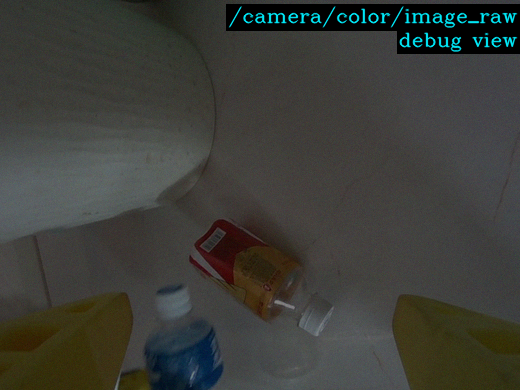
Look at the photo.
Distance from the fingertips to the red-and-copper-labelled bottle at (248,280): 0.182 meters.
